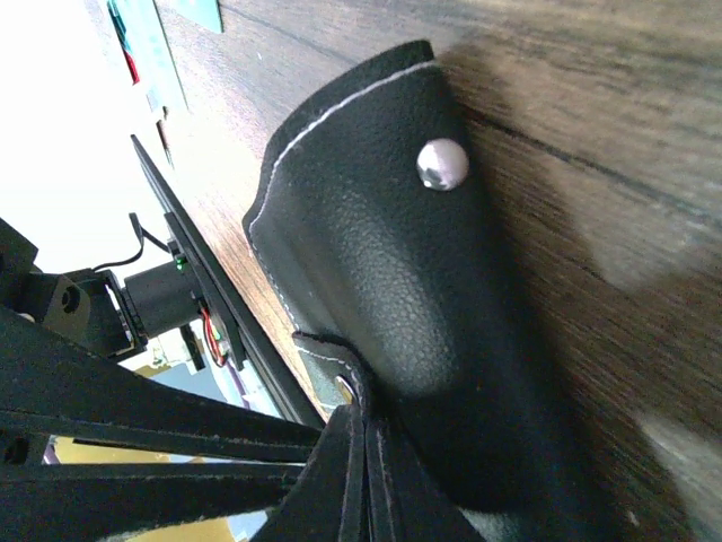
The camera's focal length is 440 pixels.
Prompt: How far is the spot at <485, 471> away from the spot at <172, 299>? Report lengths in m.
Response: ~0.387 m

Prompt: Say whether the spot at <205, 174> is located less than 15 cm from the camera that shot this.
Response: No

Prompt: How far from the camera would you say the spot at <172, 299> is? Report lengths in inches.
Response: ~15.8 in

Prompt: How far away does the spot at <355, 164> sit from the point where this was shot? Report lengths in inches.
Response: ~2.4 in

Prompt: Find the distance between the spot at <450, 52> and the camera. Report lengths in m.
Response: ~0.062 m

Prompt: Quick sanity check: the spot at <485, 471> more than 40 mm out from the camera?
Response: Yes

